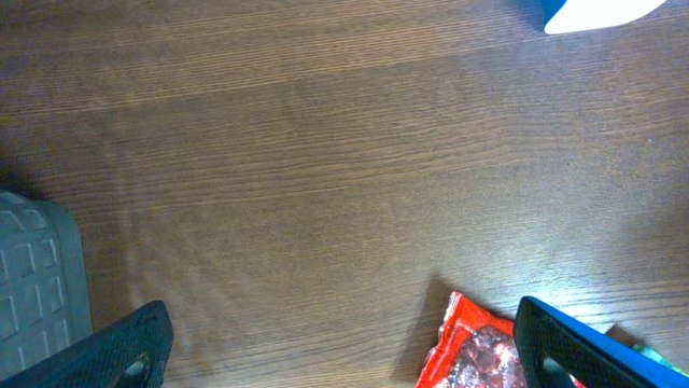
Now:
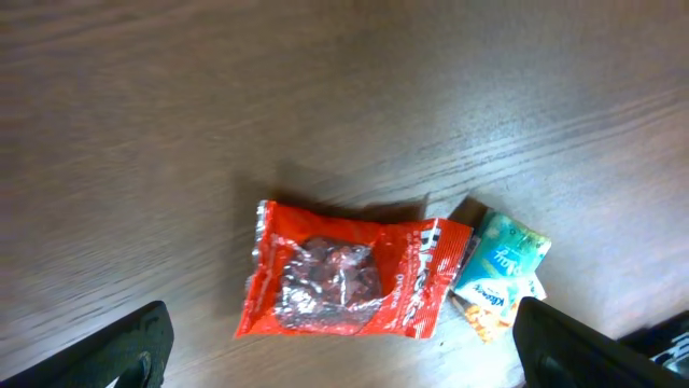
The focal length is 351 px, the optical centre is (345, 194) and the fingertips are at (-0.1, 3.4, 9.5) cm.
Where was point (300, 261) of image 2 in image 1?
[474, 343]
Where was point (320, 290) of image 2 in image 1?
[485, 373]
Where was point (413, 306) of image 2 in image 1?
out of view
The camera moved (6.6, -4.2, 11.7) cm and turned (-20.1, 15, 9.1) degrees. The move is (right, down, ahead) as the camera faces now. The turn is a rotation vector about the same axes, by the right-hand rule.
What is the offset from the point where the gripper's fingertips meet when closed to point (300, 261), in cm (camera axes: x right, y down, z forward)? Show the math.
Match in image 1: (474, 343)
Lens distortion: small
Without the rotation = (474, 343) rotated by (20.1, -15, -9.1) degrees = (381, 195)
Disparity in x = 381 - 300 = 81 px
Pixels from centre = 381 - 345 = 36 px
Depth = (focal length * move right - pixels from centre * move ahead) / disparity = (351 * 6.6 - 36 * 11.7) / 81 = (2316.6 - 421.2) / 81 = 1895.4 / 81 = 23.4 cm
Right of the camera = (x - centre x) * depth / focal length = (300 - 345) * 23.4 / 351 = -3.0 cm
Down from the camera = (y - centre y) * depth / focal length = (261 - 194) * 23.4 / 351 = 4.5 cm
From the fingertips = (right, down, depth) - fingertips = (-3.0, 4.5, 23.4) - (-0.1, 3.4, 9.5) = (-2.9, 1.1, 13.9) cm
Between the fingers? no
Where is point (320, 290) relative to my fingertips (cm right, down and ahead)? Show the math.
Match in image 1: (485, 373)
Lens distortion: small
Without the rotation = (485, 373) rotated by (20.1, -15, -9.1) degrees = (391, 217)
Disparity in y = 217 - 290 = -73 px
Pixels from centre = 217 - 194 = 23 px
Depth = (focal length * move down - pixels from centre * move ahead) / disparity = (351 * (-4.2) - 23 * 11.7) / (-73) = (-1474.2 - 269.1) / (-73) = -1743.3 / (-73) = 23.9 cm
Right of the camera = (x - centre x) * depth / focal length = (320 - 345) * 23.9 / 351 = -1.7 cm
Down from the camera = (y - centre y) * depth / focal length = (290 - 194) * 23.9 / 351 = 6.5 cm
From the fingertips = (right, down, depth) - fingertips = (-1.7, 6.5, 23.9) - (-0.1, 3.4, 9.5) = (-1.6, 3.1, 14.4) cm
Between the fingers? no
